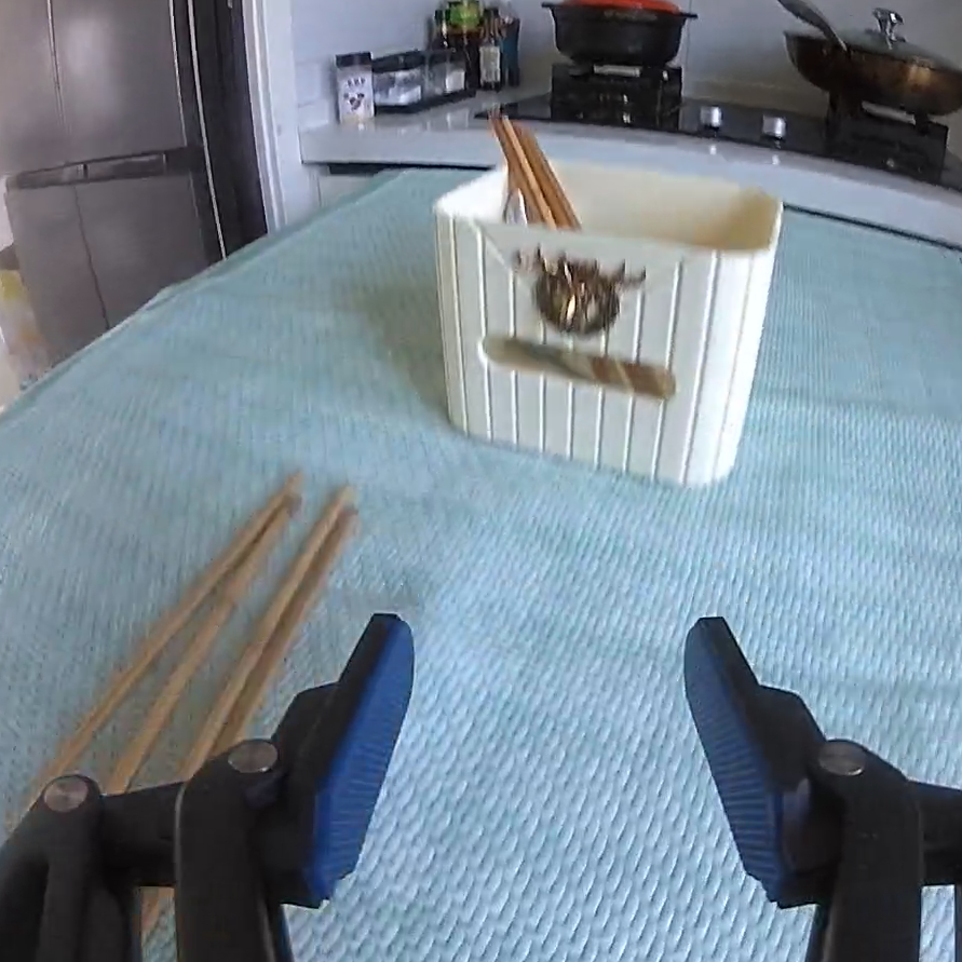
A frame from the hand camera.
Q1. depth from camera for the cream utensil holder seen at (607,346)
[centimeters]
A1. Somewhere near 29.8 cm.

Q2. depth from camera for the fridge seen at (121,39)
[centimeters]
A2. Somewhere near 79.4 cm.

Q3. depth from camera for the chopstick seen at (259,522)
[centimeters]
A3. Somewhere near 30.2 cm.

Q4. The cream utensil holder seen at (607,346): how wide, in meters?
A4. Roughly 0.154 m.

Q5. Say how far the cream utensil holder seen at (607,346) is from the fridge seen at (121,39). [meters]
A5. 1.114 m

